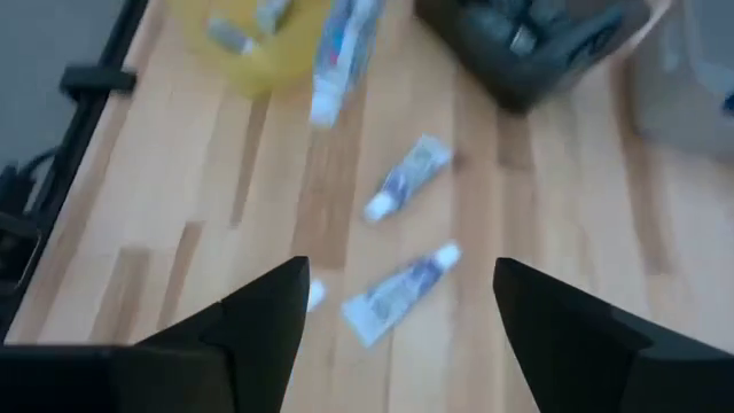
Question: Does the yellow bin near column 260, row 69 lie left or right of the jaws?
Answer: left

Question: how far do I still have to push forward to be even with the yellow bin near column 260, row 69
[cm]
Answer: about 24.9 centimetres

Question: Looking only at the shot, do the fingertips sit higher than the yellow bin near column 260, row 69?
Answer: no

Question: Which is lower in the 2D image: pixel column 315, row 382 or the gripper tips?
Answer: pixel column 315, row 382

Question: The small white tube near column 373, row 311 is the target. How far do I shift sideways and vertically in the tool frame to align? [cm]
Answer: 0.6 centimetres to the left / 12.0 centimetres down

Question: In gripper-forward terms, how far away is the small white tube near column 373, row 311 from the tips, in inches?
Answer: about 5.8 inches

